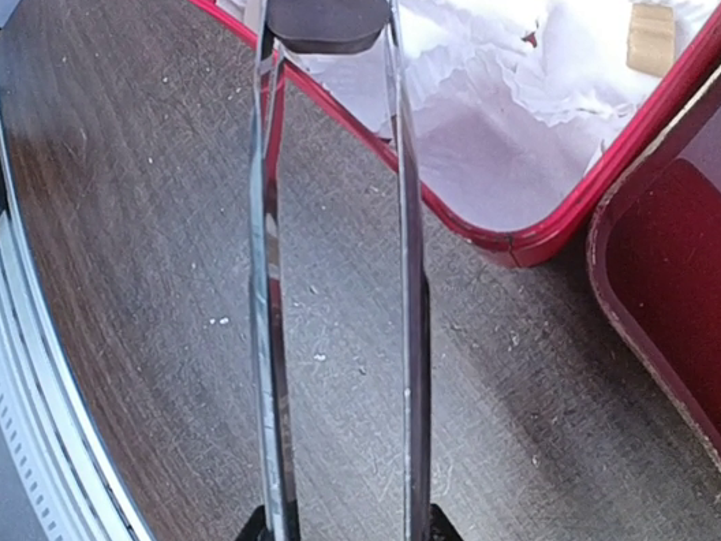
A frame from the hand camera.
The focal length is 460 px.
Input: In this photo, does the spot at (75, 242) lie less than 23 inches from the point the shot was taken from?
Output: Yes
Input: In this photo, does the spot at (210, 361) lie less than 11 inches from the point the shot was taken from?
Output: Yes
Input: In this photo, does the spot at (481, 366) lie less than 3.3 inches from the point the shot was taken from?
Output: No
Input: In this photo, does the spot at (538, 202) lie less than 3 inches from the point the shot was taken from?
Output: No
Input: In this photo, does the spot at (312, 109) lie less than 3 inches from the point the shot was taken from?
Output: No
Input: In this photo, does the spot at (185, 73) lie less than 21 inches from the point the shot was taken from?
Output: Yes
